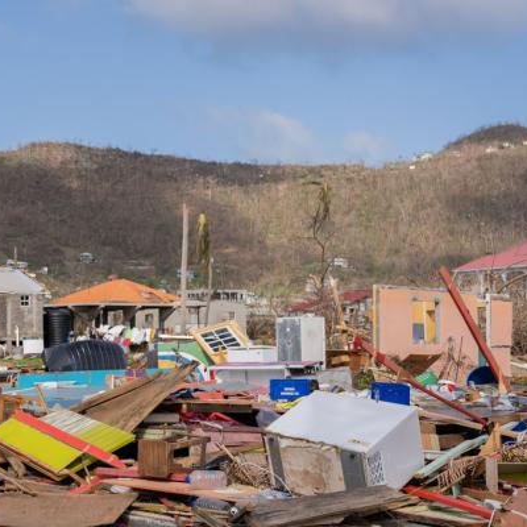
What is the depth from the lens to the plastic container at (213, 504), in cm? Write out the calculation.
Edges: (193, 501), (232, 506)
Physical span parallel to the image plane ≈ 35.8 cm
Span in pixels = √((232 - 193)² + (506 - 501)²) = 39 px
Focal length ≈ 1050 px
Depth = focal length × physical span / span in pixels = 1050 × 35.8 / 39 = 963.8 cm
